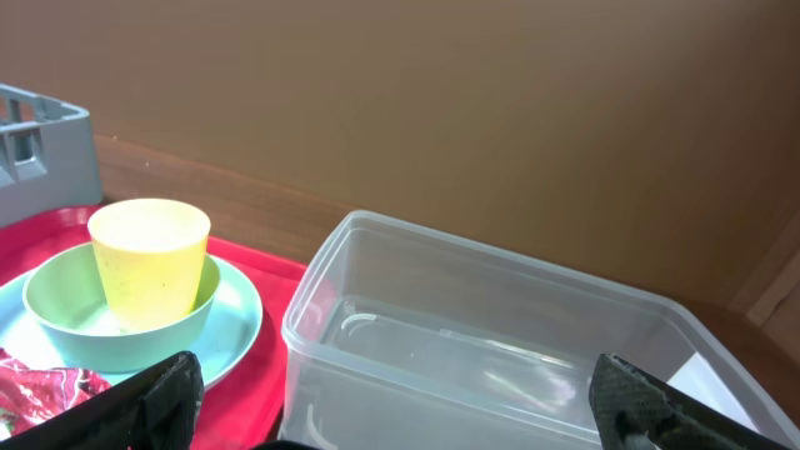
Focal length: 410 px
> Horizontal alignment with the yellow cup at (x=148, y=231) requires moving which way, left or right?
left
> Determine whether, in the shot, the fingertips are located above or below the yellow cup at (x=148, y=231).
below
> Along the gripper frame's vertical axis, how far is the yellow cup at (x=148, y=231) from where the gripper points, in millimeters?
50 down
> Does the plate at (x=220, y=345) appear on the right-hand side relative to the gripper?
no
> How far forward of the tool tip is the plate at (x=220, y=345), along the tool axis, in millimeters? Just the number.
169
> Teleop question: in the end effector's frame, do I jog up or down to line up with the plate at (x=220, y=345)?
down
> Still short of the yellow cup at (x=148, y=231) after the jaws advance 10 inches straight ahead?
no
